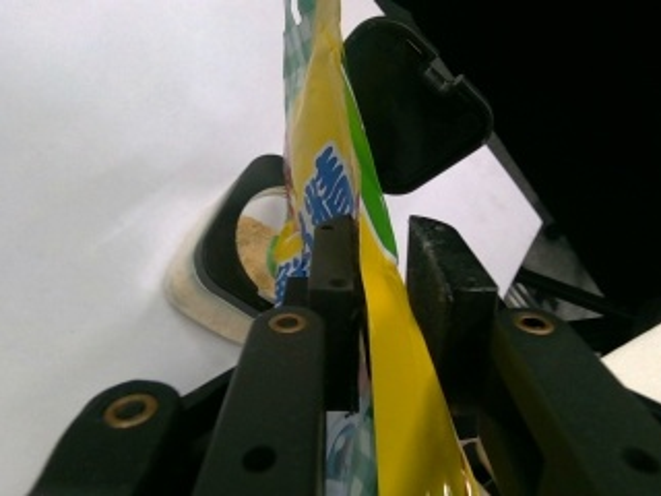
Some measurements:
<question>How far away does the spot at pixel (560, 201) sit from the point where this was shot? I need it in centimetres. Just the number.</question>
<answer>134.0</answer>
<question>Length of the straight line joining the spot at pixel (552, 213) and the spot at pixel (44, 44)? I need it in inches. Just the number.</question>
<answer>55.9</answer>
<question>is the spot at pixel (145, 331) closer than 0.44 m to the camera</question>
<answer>yes</answer>
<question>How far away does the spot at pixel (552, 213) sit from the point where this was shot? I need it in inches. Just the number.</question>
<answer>54.6</answer>
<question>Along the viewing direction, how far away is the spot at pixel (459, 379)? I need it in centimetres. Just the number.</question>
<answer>8.2</answer>
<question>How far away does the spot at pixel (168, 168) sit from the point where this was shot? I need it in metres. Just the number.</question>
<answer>0.273</answer>
